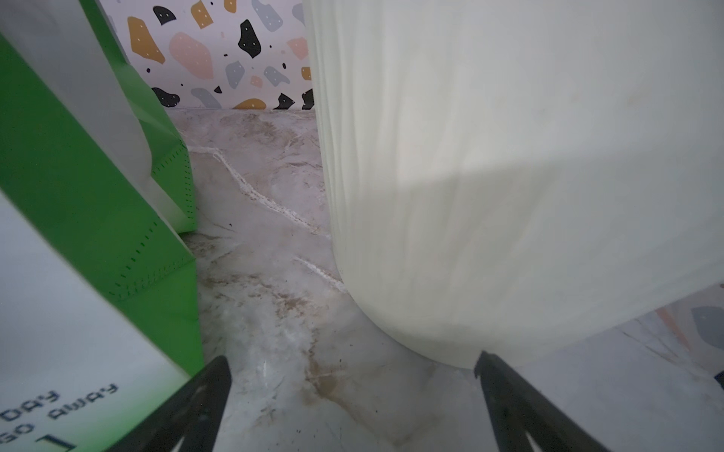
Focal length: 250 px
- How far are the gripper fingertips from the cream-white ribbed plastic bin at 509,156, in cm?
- Roughly 8 centimeters.
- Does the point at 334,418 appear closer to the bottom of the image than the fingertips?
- Yes.
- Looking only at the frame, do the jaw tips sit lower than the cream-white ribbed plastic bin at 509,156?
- Yes.
